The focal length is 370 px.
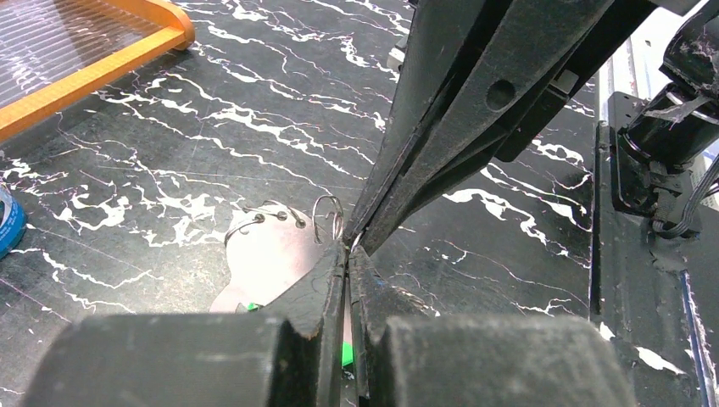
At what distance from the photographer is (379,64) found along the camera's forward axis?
0.404m

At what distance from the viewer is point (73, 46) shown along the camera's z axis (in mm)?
342

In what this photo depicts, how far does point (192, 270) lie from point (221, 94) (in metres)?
0.181

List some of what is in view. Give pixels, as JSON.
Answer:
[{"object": "wire ring", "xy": [328, 220]}]

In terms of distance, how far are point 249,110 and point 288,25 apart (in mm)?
165

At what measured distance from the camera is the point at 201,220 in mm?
249

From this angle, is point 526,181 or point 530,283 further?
point 526,181

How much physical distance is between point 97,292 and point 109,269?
15 mm

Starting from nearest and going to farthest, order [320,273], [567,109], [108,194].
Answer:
[320,273]
[108,194]
[567,109]

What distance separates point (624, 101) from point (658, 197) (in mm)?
159

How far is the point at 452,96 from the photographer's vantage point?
12.3 cm

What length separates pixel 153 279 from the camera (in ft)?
0.719

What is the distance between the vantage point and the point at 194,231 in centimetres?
24.3

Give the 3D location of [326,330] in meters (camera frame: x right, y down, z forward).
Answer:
(-0.005, 0.022, 0.066)

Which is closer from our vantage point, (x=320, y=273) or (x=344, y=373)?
(x=320, y=273)

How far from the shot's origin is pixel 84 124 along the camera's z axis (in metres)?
0.289

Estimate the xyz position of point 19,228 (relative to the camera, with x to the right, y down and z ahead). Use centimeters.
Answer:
(-20.4, 1.3, 22.1)

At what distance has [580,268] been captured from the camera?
270 millimetres
